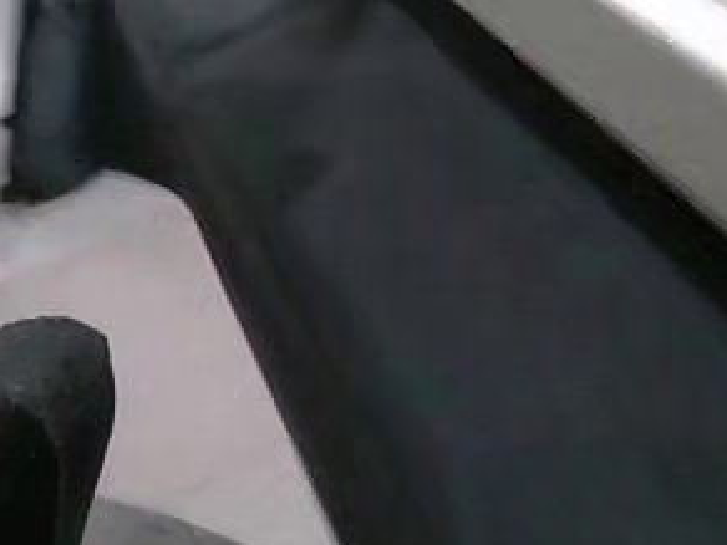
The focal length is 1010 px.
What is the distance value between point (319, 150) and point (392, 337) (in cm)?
7.9

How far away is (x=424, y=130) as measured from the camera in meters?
0.260

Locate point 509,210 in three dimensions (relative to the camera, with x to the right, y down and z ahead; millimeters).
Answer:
(33, -14, 226)

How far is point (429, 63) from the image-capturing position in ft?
0.925

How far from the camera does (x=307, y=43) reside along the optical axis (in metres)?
0.319

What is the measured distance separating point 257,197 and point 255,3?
113 mm

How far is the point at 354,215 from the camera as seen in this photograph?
9.75 inches

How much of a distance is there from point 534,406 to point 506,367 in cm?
1.2

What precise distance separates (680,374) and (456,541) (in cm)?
4.9

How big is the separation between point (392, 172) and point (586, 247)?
0.063 metres

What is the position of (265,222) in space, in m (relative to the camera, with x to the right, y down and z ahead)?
(-0.025, -0.013, 0.264)

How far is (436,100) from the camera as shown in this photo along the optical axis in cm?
26.8

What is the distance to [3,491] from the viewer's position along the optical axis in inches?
3.01

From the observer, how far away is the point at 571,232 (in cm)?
21.2

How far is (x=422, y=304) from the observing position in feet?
0.707

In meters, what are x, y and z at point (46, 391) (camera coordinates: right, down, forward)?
(-0.027, 0.010, 0.086)

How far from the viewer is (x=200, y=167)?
30.0 centimetres

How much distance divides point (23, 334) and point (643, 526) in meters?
0.107
